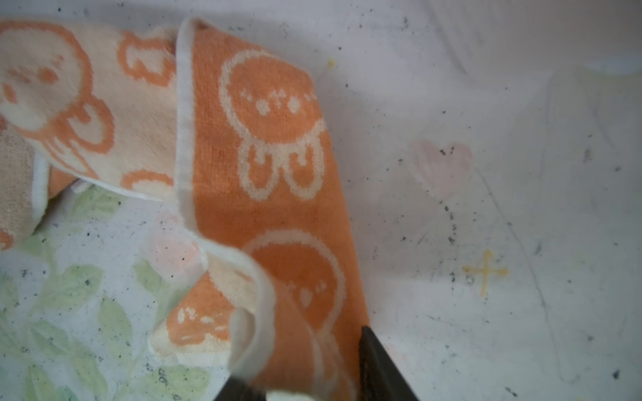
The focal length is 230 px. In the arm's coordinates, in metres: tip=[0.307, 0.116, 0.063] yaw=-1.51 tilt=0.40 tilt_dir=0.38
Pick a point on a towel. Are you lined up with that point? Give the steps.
Towel: pixel (179, 116)
Where the gripper would land: (324, 285)
Offset right in the image ~ -0.056 m
Offset up in the image ~ 0.087 m
Image right, in the arm's axes = (cos(yaw), sin(yaw)) = (cos(-1.51), sin(-1.51)) = (0.061, -0.998)
Image up, in the arm's axes = (-sin(yaw), cos(yaw)) = (0.998, 0.061)
Move = offset right * image right + offset up * image up = -0.056 * (0.061, -0.998) + 0.087 * (0.998, 0.061) = (0.083, 0.061) m
New position = tip + move = (0.307, 0.116) + (0.083, 0.061) = (0.390, 0.177) m
Distance to move = sqrt(0.083**2 + 0.061**2) = 0.103 m
Lined up (within 0.02 m)? 0.103 >= 0.02, so no
